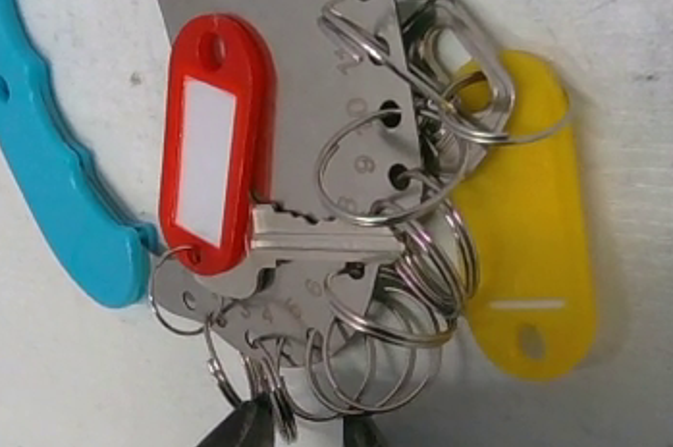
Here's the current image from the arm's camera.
**Question:** Which is horizontally closer to the left edge of the image, the red tag located at (220,87) or the yellow tag located at (533,307)?
**Answer:** the red tag

**Question:** In the camera's view, should the gripper head right or left to get from the red tag located at (220,87) to the yellow tag located at (533,307)?
**Answer:** right

**Question:** If you read the image row by row starting at the top edge, which of the small silver key located at (284,239) or the red tag located at (220,87) comes up first?
**Answer:** the red tag

